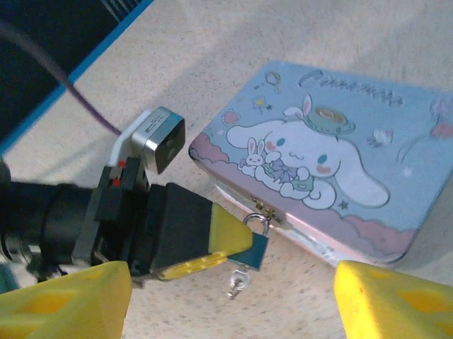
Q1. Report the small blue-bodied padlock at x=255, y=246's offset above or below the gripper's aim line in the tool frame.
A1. 6.2 centimetres down.

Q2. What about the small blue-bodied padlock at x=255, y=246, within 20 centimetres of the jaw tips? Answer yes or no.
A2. Yes.

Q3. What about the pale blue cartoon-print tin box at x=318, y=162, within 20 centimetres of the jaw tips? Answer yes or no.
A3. Yes.

